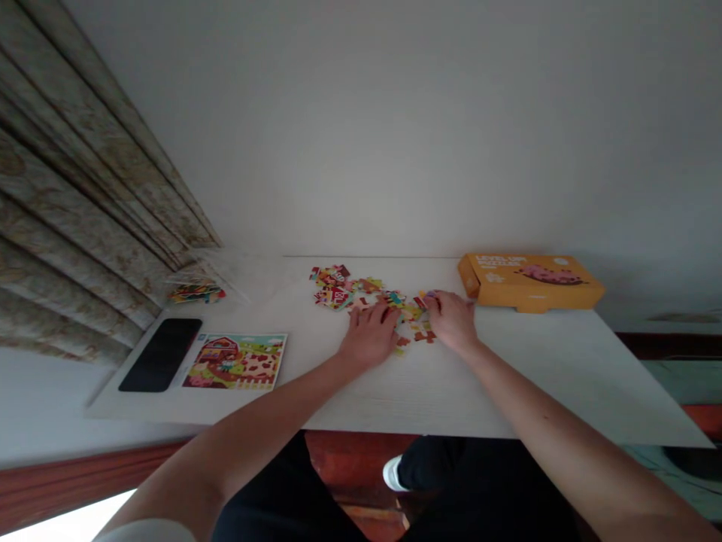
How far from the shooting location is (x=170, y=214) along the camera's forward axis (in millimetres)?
441

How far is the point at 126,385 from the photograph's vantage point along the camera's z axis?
361mm

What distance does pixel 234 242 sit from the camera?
569 millimetres

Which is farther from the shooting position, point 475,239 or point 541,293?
point 475,239

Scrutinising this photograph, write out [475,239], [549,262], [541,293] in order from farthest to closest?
1. [475,239]
2. [549,262]
3. [541,293]

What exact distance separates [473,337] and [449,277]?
0.801 ft

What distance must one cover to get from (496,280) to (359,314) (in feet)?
0.95

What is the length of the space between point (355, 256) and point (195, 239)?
391 mm

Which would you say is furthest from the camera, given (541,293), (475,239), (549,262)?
(475,239)

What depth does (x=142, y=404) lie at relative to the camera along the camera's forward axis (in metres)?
0.34

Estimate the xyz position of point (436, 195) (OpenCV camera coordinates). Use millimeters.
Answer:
(194, -261, 635)

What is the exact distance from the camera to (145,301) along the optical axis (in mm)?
415

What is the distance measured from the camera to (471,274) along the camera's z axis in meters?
0.52

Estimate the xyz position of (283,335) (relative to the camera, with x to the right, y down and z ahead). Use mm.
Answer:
(-148, 162, 433)

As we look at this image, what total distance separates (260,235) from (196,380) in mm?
422

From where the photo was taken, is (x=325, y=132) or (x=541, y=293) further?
(x=325, y=132)

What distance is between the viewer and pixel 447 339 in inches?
16.12

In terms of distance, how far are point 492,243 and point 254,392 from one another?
70.0 centimetres

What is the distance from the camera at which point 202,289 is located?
489 mm

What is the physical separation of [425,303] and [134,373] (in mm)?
561

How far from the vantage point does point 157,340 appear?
1.400ft

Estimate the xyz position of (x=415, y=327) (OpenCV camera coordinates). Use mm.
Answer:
(104, 146, 469)
